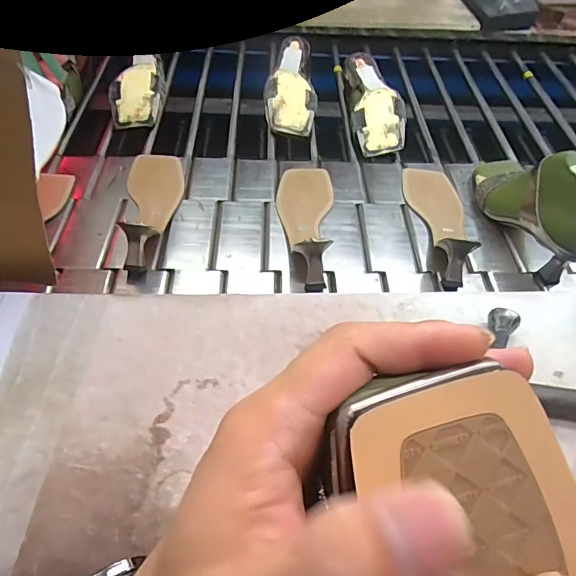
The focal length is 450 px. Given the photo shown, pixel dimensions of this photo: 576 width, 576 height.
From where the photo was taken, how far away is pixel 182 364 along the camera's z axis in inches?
15.91

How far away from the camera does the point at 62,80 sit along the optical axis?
0.690 meters

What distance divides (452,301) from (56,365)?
0.384 meters

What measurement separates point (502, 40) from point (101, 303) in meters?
1.036

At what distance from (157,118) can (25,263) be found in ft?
1.236

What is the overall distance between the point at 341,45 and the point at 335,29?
34 millimetres

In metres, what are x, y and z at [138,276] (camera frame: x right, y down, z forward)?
(-0.177, -0.013, 0.536)

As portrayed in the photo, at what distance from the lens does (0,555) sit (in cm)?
30.6

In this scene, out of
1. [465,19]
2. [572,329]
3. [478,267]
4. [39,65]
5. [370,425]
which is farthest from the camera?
[465,19]

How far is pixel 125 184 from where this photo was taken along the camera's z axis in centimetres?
64.0

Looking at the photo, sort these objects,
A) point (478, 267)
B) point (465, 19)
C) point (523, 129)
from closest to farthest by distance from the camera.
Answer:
1. point (478, 267)
2. point (523, 129)
3. point (465, 19)

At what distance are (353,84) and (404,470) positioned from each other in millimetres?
762

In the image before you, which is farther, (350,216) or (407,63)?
(407,63)

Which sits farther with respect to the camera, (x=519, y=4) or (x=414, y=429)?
(x=519, y=4)

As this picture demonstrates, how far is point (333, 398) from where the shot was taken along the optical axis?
0.142 meters

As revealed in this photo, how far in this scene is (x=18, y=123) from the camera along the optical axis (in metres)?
0.369

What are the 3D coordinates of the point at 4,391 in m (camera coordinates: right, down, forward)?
(-0.237, 0.086, 0.379)

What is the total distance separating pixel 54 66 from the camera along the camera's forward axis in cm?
67.1

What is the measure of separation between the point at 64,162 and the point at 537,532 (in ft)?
2.321

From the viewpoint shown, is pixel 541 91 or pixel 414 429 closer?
pixel 414 429

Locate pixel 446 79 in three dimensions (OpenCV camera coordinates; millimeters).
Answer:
(319, -420, 914)

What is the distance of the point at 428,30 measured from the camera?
3.082ft

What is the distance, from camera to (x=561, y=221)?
49.8cm
